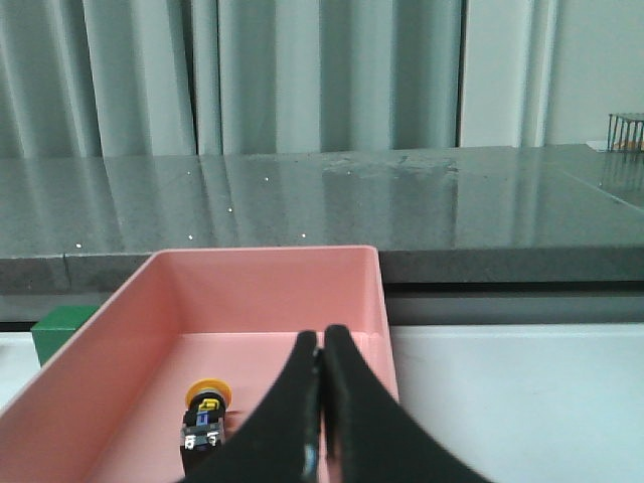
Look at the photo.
Prompt: The surface at x=34, y=280 and the surface at x=60, y=136: which of them is farther from the lens? Use a full sentence.
Response: Measured from the camera, the farther of the surface at x=34, y=280 and the surface at x=60, y=136 is the surface at x=60, y=136.

Prompt: The surface at x=590, y=20 and the surface at x=328, y=255: which of them is farther from the lens? Use a full sentence.
Response: Measured from the camera, the farther of the surface at x=590, y=20 and the surface at x=328, y=255 is the surface at x=590, y=20.

Prompt: The surface at x=239, y=438 and the surface at x=41, y=29: which of them is farther from the lens? Use a full sentence.
Response: Measured from the camera, the farther of the surface at x=239, y=438 and the surface at x=41, y=29 is the surface at x=41, y=29.

Prompt: Looking at this photo, what's the depth of the surface at x=197, y=69? Tell me briefly.
Response: The surface at x=197, y=69 sits 1.113 meters from the camera.

Prompt: Tell me the distance between the surface at x=197, y=69 and the surface at x=590, y=20. Use a full sentence.
Response: Measured in 3D, the distance from the surface at x=197, y=69 to the surface at x=590, y=20 is 0.843 meters.

